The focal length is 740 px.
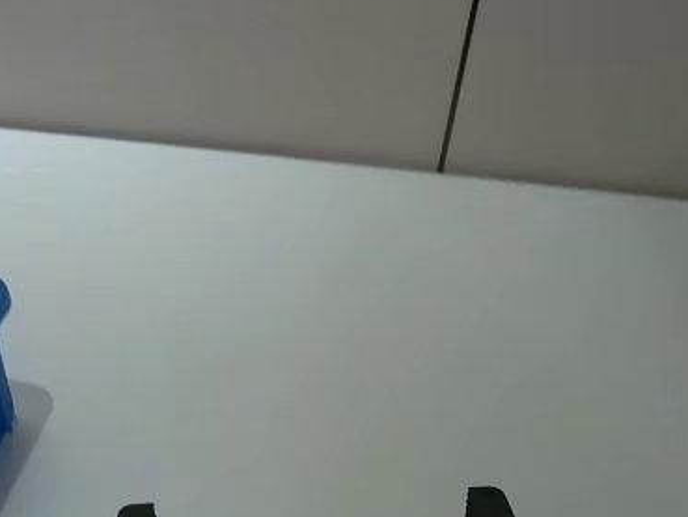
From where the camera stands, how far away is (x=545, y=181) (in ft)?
1.771

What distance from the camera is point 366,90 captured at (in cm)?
50.7

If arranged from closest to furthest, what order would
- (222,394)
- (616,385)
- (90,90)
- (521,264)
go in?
(222,394)
(616,385)
(521,264)
(90,90)

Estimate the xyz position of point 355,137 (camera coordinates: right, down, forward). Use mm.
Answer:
(7, -84, 527)

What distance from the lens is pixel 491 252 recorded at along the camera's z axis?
467 millimetres

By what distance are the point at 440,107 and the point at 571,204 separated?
0.111 metres

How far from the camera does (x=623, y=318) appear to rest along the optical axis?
43.1 centimetres

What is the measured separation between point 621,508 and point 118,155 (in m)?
0.382

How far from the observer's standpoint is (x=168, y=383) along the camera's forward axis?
1.160 feet

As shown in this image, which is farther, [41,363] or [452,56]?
[452,56]

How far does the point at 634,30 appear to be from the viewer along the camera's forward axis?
0.475 m

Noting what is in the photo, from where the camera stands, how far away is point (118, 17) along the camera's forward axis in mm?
486

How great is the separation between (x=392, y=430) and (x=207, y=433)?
0.087m

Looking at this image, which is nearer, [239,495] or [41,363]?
[239,495]

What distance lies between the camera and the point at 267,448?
1.079 feet

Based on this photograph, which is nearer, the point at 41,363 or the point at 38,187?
the point at 41,363

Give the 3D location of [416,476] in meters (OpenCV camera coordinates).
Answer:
(0.033, 0.098, 0.326)

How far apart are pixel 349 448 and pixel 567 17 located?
30.3cm

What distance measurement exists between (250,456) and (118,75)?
0.305 metres

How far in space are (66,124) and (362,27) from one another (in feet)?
0.734

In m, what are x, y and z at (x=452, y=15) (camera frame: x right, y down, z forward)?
(0.066, -0.149, 0.476)

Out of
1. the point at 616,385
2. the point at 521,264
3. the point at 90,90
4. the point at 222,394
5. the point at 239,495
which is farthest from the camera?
the point at 90,90

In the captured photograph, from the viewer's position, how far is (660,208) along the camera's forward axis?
52.6cm
